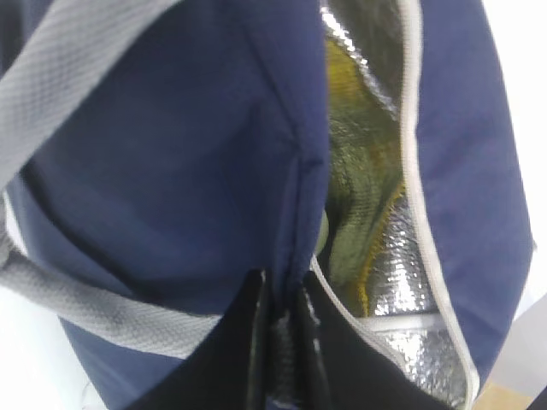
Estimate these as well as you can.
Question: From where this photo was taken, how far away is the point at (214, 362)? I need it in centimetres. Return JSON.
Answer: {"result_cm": 7.4}

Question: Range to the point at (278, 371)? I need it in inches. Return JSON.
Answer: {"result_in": 3.8}

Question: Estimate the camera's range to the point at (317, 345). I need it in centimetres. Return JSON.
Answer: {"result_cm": 7.9}

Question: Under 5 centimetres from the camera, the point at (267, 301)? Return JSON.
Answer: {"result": false}

